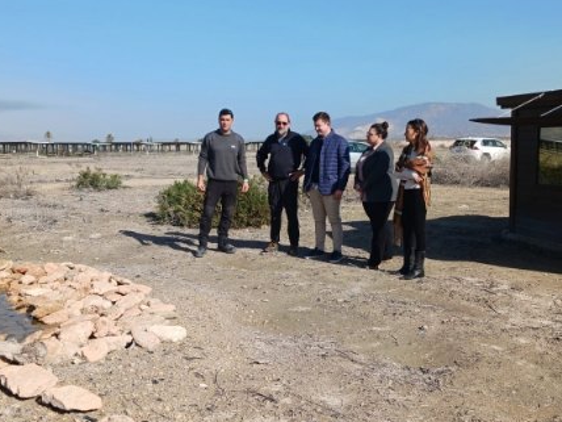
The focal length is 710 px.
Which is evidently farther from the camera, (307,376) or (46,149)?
(46,149)

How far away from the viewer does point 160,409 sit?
4259 millimetres

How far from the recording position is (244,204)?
41.5ft

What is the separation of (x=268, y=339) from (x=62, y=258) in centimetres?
491

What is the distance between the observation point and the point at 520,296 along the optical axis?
7.42m

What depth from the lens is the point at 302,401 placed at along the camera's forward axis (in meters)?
4.44

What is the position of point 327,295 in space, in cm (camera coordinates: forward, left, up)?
(737, -48, -87)

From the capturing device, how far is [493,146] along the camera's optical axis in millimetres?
32356

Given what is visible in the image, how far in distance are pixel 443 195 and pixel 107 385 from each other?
16.4m

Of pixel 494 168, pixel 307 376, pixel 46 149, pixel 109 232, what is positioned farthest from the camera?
pixel 46 149

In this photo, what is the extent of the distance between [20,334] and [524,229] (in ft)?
25.7

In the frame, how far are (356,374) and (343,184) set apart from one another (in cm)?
429

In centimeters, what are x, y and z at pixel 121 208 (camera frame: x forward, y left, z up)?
(1559, 352, 6)

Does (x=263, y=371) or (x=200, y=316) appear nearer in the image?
(x=263, y=371)

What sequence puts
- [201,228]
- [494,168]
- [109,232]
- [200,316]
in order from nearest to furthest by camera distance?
[200,316], [201,228], [109,232], [494,168]

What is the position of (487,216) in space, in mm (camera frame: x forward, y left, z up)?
(14759, -4245, -109)

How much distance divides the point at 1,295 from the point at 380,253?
4416 millimetres

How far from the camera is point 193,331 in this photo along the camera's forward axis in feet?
19.5

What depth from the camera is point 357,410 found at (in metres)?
4.31

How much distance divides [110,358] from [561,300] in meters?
4.56

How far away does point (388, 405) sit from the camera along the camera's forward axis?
440cm

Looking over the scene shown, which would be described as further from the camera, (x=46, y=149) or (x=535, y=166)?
(x=46, y=149)

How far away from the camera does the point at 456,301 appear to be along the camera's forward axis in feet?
23.5
